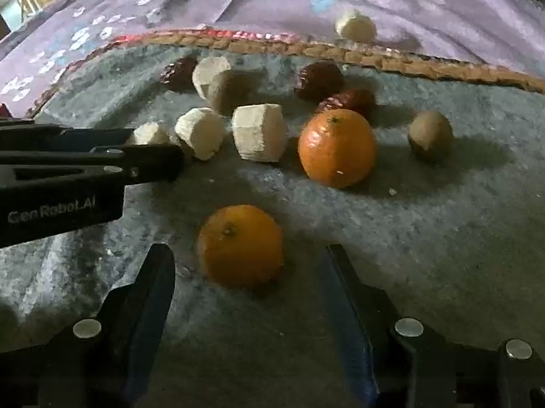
[request] Tell me how wide the orange at (238, 245) is. Answer in a sentence.
[reply] I'd put it at 3.2 centimeters.
[request] Depth estimate for the small brown round fruit at (431, 136), please. Tell me briefly.
[reply] 15.3 centimeters, roughly.
